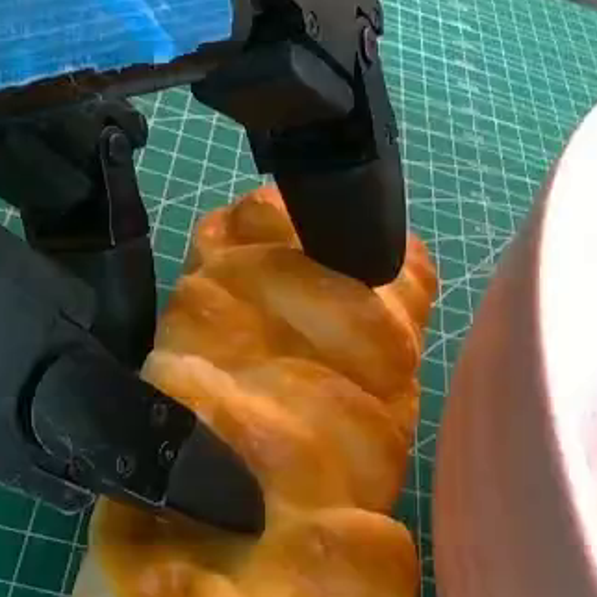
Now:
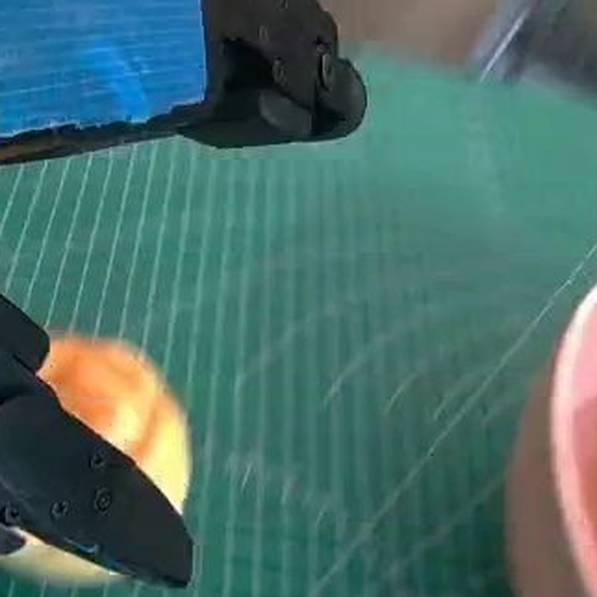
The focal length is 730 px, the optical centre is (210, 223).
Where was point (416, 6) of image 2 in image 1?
hidden
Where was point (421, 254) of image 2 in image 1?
hidden
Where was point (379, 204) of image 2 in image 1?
hidden
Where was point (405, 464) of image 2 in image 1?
hidden
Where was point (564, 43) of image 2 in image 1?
hidden
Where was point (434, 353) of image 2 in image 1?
hidden
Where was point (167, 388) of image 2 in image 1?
out of view
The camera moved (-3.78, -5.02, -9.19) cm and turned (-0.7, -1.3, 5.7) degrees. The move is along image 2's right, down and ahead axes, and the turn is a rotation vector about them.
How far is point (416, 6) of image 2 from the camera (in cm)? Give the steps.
Match in image 1: hidden, so can't triangulate
Depth ~ 166.9 cm
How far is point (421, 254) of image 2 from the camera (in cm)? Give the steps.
Match in image 1: hidden, so can't triangulate
Depth ~ 34.4 cm
